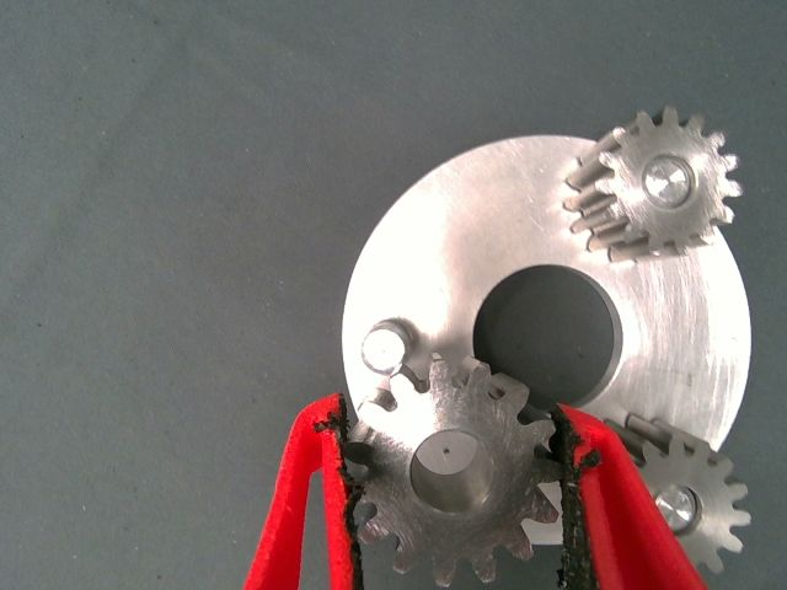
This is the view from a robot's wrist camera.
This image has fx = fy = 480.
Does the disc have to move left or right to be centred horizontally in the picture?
Left.
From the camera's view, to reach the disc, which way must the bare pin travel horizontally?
Right.
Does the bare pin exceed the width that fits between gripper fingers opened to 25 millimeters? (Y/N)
N.
